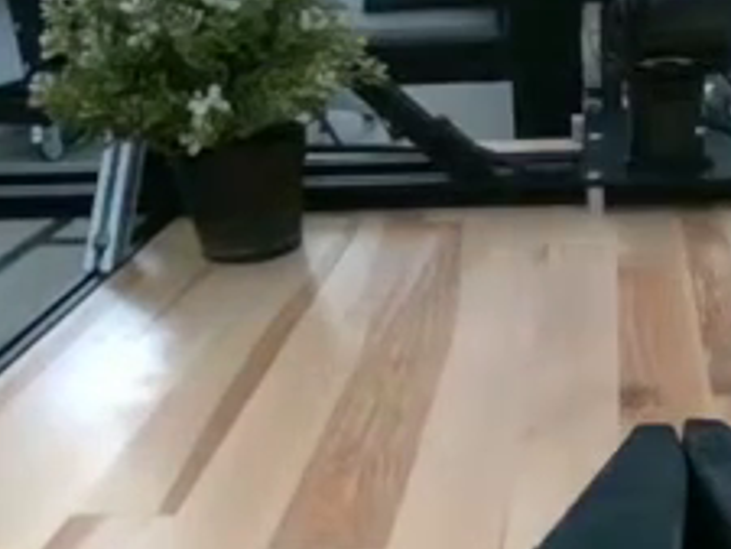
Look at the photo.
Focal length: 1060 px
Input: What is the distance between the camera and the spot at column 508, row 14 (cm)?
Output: Roughly 111.9 cm
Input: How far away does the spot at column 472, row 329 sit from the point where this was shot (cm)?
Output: Roughly 57.1 cm
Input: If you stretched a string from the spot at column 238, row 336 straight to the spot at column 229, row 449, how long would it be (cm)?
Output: Roughly 12.2 cm
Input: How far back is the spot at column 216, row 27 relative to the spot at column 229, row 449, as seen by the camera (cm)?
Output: Roughly 13.9 cm
